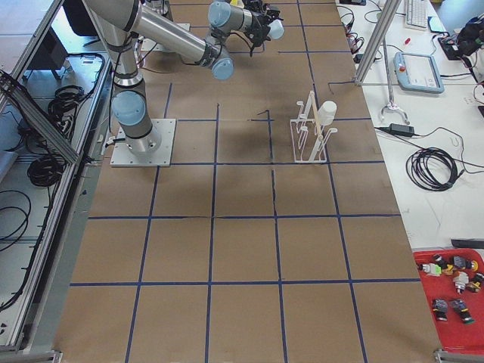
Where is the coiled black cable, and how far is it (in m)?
(431, 168), 1.238 m
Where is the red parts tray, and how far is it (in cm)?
(453, 278), 100.1 cm
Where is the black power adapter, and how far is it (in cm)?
(404, 130), 133.9 cm
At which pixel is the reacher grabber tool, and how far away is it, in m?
(392, 107), 1.412 m
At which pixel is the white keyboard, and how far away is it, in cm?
(416, 15), 176.6 cm
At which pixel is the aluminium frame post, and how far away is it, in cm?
(388, 14), 109.9 cm
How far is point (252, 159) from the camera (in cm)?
118.8
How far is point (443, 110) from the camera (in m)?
1.416
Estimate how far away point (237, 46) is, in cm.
156.6
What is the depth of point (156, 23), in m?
0.792
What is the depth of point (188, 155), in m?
1.207
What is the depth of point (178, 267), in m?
0.975
